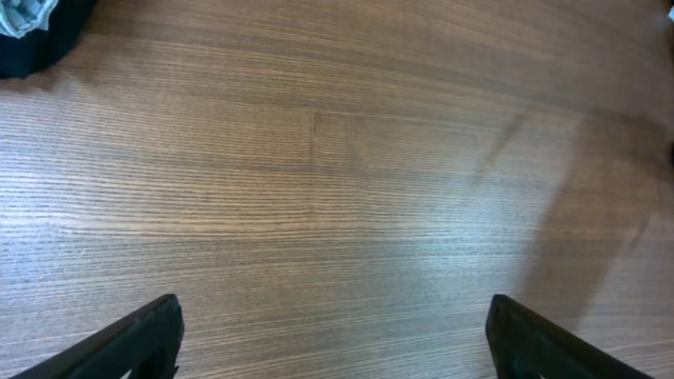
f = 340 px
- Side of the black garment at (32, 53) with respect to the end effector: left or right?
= left
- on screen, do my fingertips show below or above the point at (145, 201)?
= below
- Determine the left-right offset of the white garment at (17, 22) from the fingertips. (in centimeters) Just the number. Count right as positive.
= -15.6
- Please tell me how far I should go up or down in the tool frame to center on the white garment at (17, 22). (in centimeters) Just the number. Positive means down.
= -7.3
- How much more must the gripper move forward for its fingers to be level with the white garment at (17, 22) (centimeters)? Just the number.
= 11.5
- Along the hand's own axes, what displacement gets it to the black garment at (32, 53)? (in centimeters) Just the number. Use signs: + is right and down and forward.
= -17.2, -5.8, 13.5
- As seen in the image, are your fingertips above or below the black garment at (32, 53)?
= below
